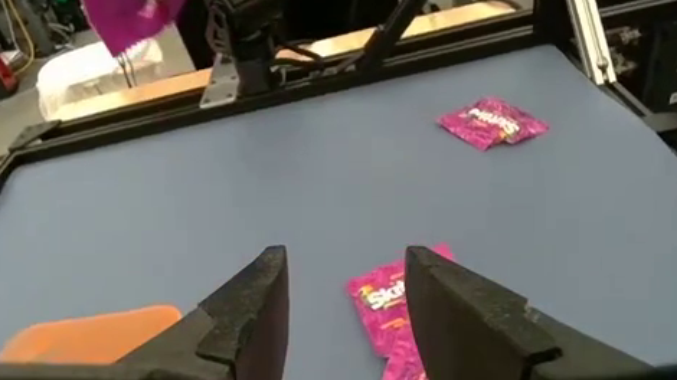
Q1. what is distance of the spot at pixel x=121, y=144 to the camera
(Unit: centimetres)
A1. The camera is 61.0 centimetres from the spot at pixel x=121, y=144.

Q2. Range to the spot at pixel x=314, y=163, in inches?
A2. Estimated at 19.1 inches.

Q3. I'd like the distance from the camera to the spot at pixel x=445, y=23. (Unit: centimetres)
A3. Looks like 66.5 centimetres.

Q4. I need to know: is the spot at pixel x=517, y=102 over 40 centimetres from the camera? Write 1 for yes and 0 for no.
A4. 1

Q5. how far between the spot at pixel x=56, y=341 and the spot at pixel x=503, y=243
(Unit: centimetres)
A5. Approximately 32.3 centimetres.

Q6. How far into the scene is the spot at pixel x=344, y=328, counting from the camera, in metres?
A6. That's 0.327 metres.

